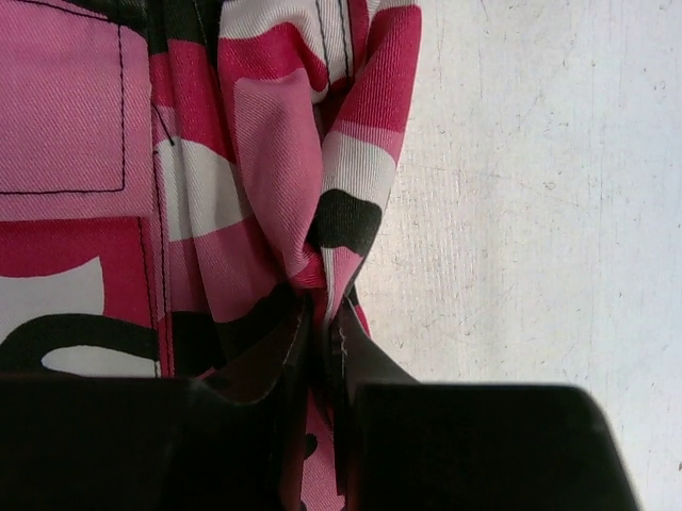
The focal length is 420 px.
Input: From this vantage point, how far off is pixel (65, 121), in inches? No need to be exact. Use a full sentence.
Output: From the viewpoint of this photo, pixel (65, 121) is 4 inches away.
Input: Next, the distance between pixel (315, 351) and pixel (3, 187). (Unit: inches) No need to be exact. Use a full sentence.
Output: Measured in 3D, the distance from pixel (315, 351) to pixel (3, 187) is 4 inches.
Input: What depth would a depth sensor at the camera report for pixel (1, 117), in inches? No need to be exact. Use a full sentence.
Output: Pixel (1, 117) sits 4 inches from the camera.
